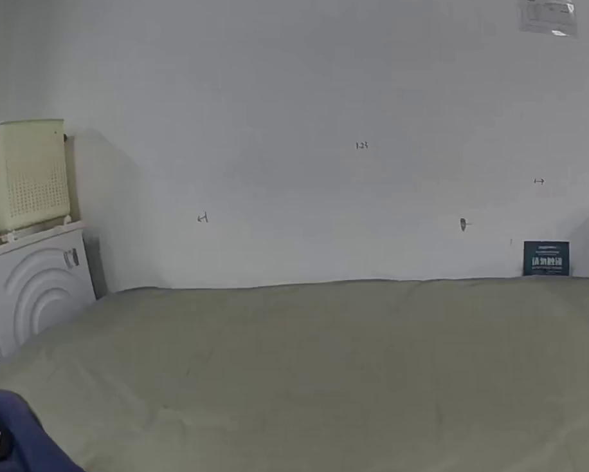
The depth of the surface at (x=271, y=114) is one hundred thirty-one centimetres.
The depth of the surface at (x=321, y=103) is one hundred twenty-five centimetres.
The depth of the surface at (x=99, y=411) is fifty-seven centimetres.
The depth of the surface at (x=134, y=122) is one hundred fifty centimetres.
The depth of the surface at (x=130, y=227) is one hundred fifty-seven centimetres.
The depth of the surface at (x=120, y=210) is one hundred fifty-eight centimetres.
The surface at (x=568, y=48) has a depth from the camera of ninety-five centimetres.
